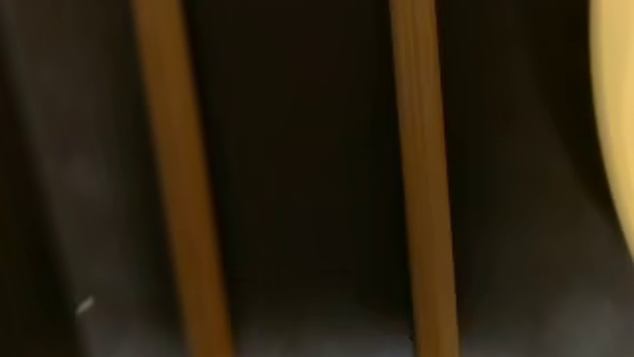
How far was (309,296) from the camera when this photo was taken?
0.111 meters

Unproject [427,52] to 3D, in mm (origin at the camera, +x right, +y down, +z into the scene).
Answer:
(18, -20, 105)

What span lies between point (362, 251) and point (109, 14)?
57 mm

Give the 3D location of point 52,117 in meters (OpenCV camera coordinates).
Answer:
(-0.044, -0.010, 0.112)

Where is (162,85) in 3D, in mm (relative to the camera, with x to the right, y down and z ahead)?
(-25, -15, 108)

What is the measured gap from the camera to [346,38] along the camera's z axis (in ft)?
0.351

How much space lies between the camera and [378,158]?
0.354 feet

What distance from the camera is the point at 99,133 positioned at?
111 mm

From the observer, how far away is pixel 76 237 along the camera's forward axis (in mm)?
113

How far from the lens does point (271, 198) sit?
0.110m

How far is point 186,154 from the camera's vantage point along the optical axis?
10.8 cm

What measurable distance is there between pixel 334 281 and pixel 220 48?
4.3cm

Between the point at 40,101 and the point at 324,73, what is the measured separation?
0.048m

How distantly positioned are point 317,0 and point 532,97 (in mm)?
39

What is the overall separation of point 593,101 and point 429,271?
1.55 inches

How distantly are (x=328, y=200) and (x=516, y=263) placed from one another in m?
0.034

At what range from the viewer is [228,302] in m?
0.112

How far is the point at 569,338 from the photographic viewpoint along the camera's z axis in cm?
10.9
